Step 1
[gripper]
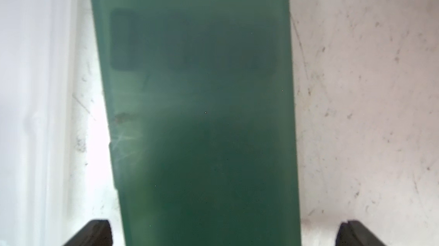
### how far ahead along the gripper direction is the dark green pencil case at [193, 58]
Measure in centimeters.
3cm.

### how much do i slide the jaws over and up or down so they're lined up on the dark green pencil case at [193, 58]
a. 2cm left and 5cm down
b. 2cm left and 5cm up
b. 2cm left and 5cm up

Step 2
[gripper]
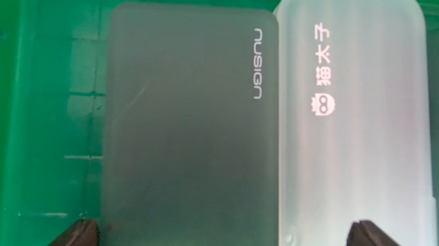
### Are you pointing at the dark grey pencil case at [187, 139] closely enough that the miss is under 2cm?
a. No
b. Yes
a. No

